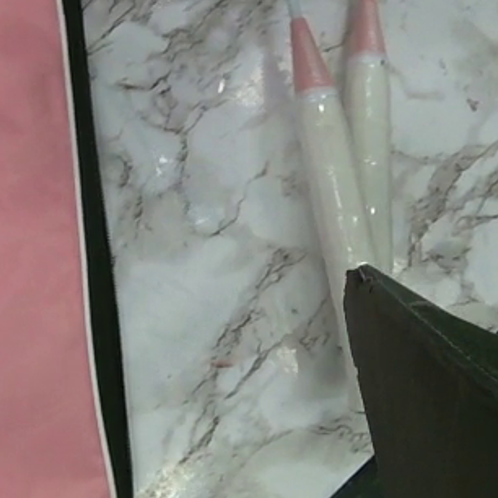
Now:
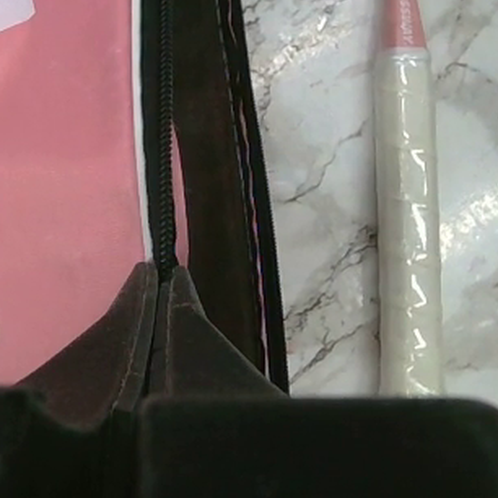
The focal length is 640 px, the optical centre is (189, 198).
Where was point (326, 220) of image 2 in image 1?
[246, 247]
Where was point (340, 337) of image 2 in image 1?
[271, 346]
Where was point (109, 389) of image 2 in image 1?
on the gripper
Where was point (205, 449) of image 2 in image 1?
on the gripper
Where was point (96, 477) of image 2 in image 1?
on the gripper
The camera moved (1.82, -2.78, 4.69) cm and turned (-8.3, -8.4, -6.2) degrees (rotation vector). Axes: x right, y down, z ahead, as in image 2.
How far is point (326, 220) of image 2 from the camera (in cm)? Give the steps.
Match in image 1: (246, 247)
Lens distortion: small
With the camera's turn undone = (246, 247) rotated by (8.3, 8.4, 6.2) degrees = (342, 165)
Shift in y = 165 - 220 = -55 px
Pixels from centre = 165 - 198 = -33 px
Depth = (focal length · move down - pixels from centre · move ahead) / shift = (640 · (-2.78) - (-33) · 4.69) / (-55) = (-1779.2 - (-154.77)) / (-55) = -1624.43 / (-55) = 29.5 cm
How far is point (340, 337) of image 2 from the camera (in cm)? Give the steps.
Match in image 1: (271, 346)
Lens distortion: small
With the camera's turn undone = (271, 346) rotated by (8.3, 8.4, 6.2) degrees = (354, 267)
Shift in y = 267 - 337 = -70 px
Pixels from centre = 267 - 198 = 69 px
Depth = (focal length · move down - pixels from centre · move ahead) / shift = (640 · (-2.78) - 69 · 4.69) / (-70) = (-1779.2 - 323.61) / (-70) = -2102.81 / (-70) = 30.0 cm
